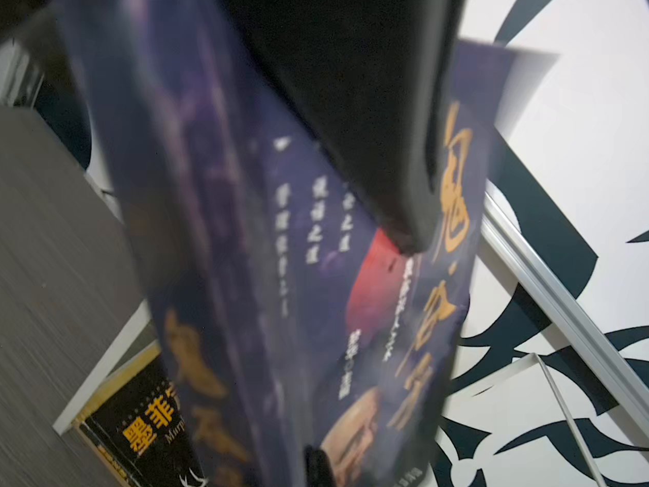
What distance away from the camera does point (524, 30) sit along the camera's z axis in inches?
14.92

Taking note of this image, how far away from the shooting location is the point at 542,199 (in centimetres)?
41.1

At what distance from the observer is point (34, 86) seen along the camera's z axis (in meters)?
0.544

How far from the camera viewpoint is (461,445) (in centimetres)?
51.5

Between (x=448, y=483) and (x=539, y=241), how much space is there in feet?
1.210

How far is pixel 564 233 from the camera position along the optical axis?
41.4 centimetres

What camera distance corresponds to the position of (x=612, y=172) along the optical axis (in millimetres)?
389

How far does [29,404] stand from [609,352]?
60.3 cm

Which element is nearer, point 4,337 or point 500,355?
point 4,337

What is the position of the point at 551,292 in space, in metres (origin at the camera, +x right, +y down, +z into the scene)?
(0.244, 0.052, 0.402)

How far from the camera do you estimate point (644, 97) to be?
36.8 centimetres

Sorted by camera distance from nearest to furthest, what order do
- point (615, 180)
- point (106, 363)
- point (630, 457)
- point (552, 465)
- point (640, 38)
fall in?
point (106, 363) → point (640, 38) → point (615, 180) → point (630, 457) → point (552, 465)

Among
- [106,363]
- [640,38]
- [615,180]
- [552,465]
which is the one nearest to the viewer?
[106,363]

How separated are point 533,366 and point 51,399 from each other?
1.839ft

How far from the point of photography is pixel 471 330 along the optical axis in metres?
0.470

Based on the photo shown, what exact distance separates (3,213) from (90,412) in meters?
0.271

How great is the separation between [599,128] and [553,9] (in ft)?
0.381

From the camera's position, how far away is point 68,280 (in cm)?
40.3

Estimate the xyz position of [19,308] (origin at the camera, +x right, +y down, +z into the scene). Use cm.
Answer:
(-33.5, 6.6, 34.4)

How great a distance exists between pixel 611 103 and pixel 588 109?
1.7 centimetres

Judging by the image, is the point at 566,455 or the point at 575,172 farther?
the point at 566,455

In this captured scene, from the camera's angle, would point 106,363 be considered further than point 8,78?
No

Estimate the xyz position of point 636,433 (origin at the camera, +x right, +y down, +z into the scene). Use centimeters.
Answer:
(37.4, 21.6, 44.6)
